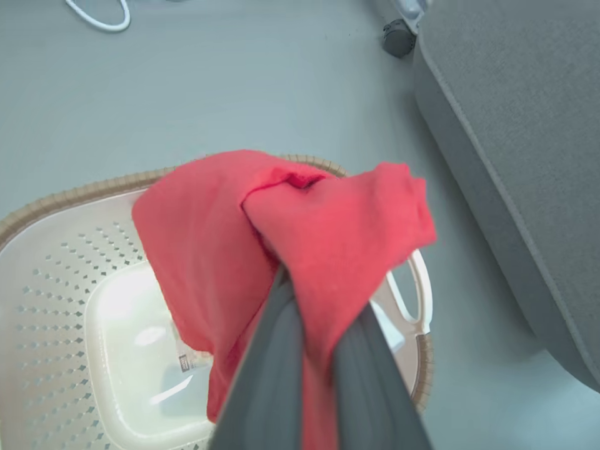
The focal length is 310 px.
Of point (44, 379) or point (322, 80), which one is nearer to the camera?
point (44, 379)

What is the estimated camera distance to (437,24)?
0.37 metres

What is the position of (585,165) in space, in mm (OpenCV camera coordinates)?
(270, -56, 258)

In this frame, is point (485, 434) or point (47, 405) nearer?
point (47, 405)

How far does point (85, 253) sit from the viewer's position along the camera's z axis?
0.886 ft

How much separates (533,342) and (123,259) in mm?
556

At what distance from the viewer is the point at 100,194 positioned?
0.717ft

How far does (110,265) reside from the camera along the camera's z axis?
311 millimetres

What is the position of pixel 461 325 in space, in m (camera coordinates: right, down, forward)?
(0.227, 0.142, 0.412)

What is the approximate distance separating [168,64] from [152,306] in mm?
337

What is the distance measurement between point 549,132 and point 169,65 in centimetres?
48.8

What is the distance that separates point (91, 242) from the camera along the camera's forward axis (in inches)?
10.35

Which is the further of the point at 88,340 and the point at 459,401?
the point at 459,401

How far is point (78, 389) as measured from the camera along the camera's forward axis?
266mm

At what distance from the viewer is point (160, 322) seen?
330 millimetres

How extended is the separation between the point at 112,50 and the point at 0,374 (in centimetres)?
41.6

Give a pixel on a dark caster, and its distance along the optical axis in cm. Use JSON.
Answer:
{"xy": [397, 37], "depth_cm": 53.7}

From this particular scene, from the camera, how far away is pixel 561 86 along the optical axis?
26.0cm

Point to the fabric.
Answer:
[300, 232]
